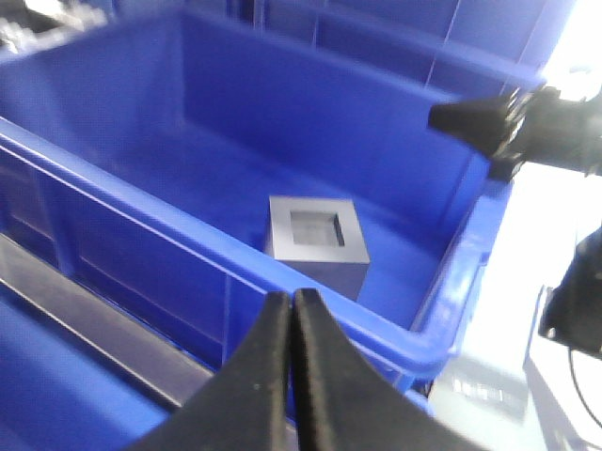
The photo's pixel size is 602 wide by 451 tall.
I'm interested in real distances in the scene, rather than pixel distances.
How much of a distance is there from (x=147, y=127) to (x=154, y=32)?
0.13 metres

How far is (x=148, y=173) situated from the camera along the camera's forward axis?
614 millimetres

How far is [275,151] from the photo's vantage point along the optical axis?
671mm

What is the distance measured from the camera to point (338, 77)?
570mm

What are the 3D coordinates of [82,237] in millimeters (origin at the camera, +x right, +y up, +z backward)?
(-183, -27, -409)

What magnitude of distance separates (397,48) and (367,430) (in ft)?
2.22

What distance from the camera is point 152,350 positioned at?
41.1 centimetres

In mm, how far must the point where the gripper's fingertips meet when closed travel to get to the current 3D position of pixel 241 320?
225

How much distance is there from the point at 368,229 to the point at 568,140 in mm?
259

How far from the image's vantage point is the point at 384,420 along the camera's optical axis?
0.07 metres

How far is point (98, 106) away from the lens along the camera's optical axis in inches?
22.76

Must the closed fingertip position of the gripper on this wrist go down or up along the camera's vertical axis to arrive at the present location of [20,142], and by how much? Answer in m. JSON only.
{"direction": "up", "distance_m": 0.079}

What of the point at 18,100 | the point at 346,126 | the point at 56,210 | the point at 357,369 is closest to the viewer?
the point at 357,369

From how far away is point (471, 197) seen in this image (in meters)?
0.54

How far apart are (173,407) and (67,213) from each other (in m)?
0.18

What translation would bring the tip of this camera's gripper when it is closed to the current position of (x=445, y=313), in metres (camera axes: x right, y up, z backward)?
(0.091, -0.034, -0.159)

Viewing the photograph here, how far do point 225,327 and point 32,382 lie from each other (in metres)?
0.13

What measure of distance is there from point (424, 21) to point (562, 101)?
308mm

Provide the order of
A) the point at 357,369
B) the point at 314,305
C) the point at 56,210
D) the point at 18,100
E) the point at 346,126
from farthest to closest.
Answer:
the point at 346,126, the point at 18,100, the point at 56,210, the point at 314,305, the point at 357,369

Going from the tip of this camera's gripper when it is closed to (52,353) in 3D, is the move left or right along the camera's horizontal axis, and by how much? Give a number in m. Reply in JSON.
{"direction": "left", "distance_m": 0.122}

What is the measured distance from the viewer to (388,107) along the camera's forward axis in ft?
1.82

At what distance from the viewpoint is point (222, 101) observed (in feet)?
2.23

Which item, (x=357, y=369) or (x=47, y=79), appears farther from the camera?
(x=47, y=79)

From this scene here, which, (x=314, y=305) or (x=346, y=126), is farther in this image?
(x=346, y=126)

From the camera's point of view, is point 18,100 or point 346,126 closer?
point 18,100

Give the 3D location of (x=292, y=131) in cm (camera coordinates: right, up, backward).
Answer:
(0.0, 10.3, -64.1)

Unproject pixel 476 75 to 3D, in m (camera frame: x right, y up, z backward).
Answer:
(0.248, 0.176, -0.634)
